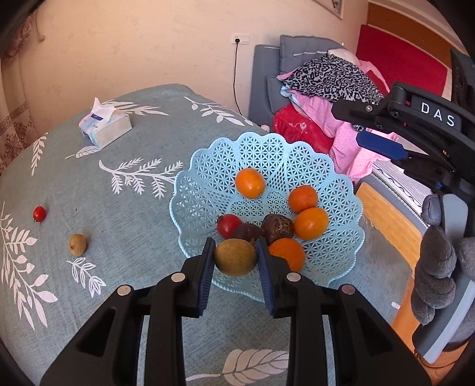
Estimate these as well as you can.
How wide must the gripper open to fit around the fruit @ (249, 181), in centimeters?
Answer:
About 4.0 cm across.
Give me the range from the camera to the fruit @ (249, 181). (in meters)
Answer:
About 0.224 m from the camera.
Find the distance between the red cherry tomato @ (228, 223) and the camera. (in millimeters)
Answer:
The depth is 193 mm.
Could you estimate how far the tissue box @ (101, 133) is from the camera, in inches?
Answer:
It's roughly 10.9 in from the lens.
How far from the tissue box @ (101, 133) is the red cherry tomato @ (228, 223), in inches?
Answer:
approx 12.3 in
